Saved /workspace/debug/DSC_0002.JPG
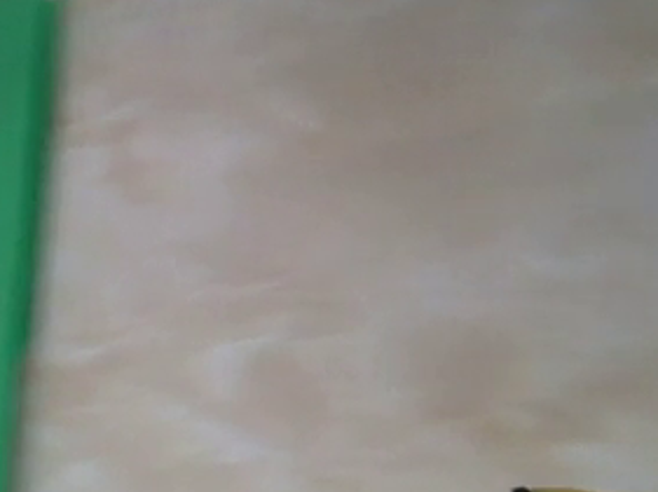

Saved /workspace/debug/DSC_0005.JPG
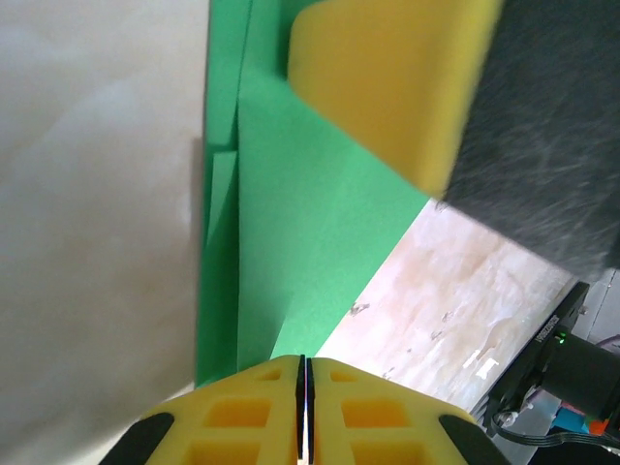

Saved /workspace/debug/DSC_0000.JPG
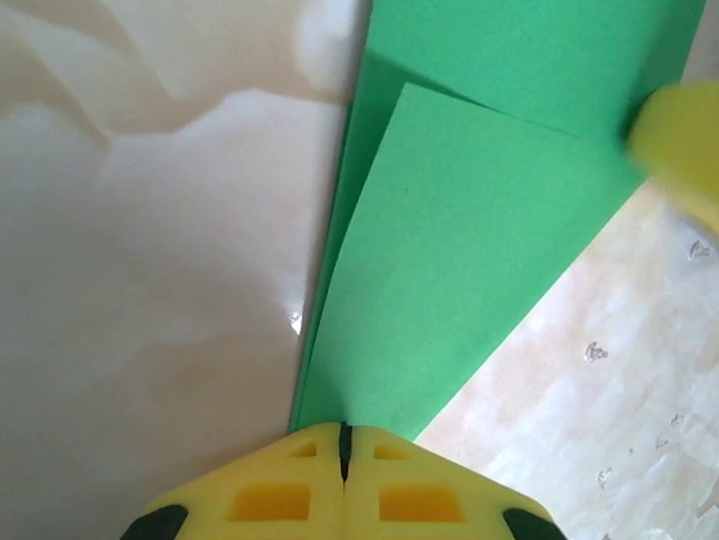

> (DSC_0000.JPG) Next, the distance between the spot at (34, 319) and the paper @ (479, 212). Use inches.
2.9 in.
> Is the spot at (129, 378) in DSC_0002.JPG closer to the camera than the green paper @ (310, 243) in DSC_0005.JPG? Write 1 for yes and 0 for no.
0
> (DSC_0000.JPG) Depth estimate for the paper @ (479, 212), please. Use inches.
3.8 in.
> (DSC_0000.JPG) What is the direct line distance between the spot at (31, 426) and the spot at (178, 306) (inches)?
0.9 in.
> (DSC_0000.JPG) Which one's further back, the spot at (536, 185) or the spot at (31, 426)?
The spot at (536, 185).
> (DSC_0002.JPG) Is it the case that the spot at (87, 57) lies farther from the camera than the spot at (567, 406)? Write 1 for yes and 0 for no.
1
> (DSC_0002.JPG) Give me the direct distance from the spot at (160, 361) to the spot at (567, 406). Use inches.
3.8 in.
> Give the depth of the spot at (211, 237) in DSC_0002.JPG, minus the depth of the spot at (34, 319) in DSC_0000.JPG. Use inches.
6.6 in.
